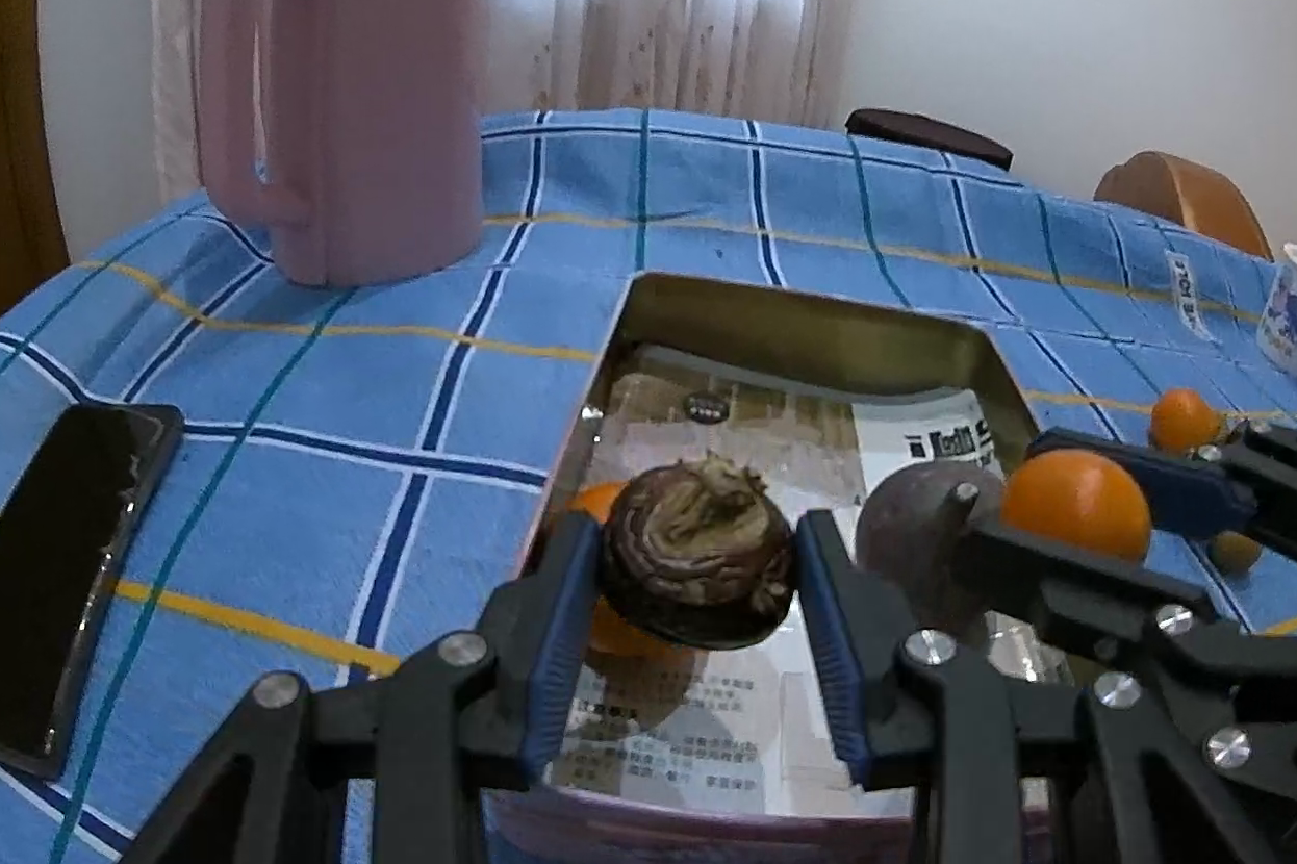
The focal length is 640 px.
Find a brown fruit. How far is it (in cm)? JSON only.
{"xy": [694, 557], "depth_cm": 10.7}
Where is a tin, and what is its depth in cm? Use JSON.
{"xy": [798, 323], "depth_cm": 25.7}
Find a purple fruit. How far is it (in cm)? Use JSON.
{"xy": [908, 531], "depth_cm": 15.5}
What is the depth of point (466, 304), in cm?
30.0
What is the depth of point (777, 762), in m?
0.134
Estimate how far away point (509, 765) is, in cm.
6.3
